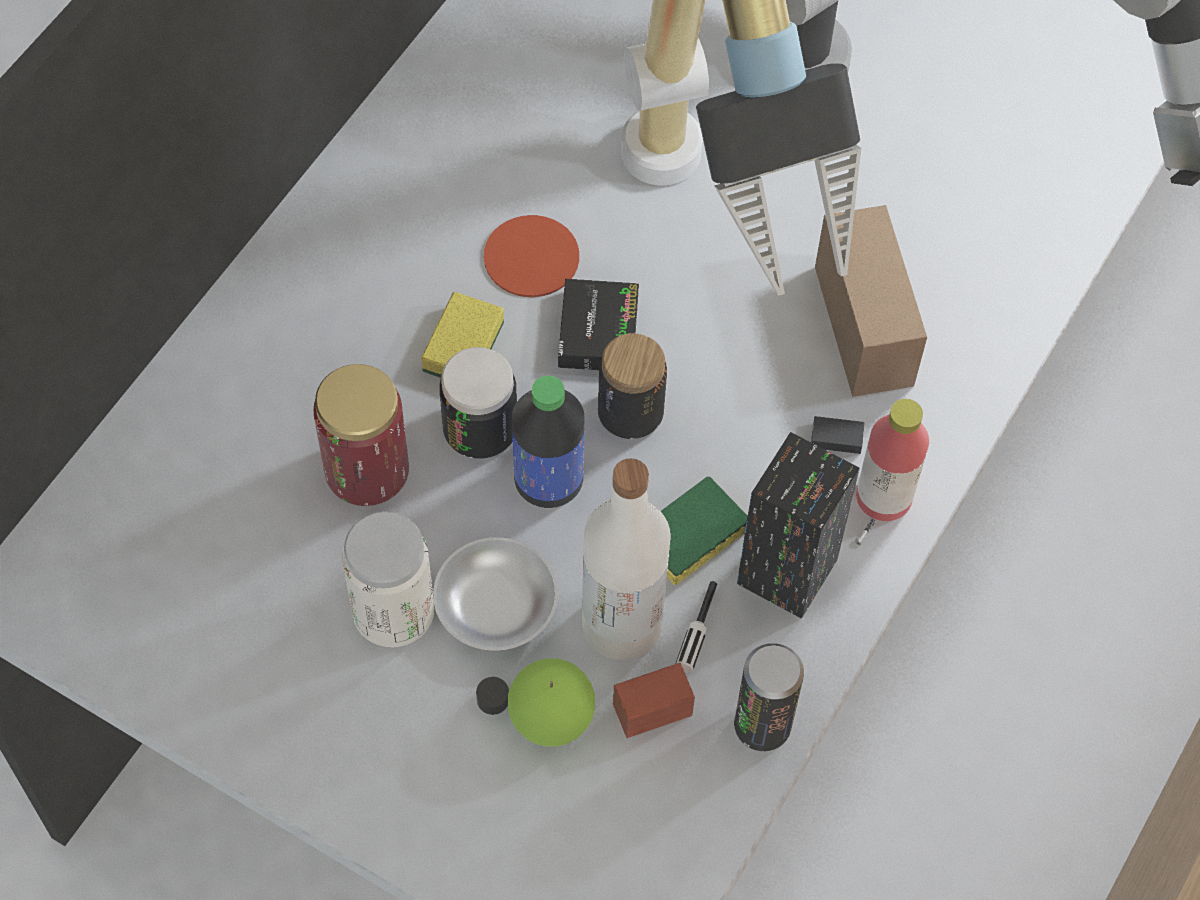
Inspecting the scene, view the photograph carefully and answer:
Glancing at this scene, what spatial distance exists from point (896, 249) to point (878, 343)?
11.1 cm

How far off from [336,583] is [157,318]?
327 millimetres

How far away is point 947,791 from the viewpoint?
110.25 inches

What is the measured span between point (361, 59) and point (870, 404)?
64.3 centimetres

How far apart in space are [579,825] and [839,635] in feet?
1.016

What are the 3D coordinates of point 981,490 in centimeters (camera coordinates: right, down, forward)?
(49.3, 5.2, 299.7)

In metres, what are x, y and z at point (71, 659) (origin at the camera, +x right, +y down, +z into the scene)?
(-0.494, 0.196, 2.167)

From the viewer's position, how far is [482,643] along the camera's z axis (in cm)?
216.6

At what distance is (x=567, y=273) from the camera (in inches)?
93.52

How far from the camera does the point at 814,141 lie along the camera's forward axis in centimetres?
189.8

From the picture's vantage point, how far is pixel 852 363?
228.9 cm

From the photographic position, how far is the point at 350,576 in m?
2.076

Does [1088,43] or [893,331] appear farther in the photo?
[1088,43]

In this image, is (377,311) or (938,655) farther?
(938,655)

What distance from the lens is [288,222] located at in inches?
94.68

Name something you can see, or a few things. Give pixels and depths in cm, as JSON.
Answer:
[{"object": "block", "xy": [653, 700], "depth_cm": 210.5}, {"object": "bottle", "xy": [548, 444], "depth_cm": 214.4}]

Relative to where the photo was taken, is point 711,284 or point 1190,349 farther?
point 1190,349

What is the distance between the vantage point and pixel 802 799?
9.162 feet
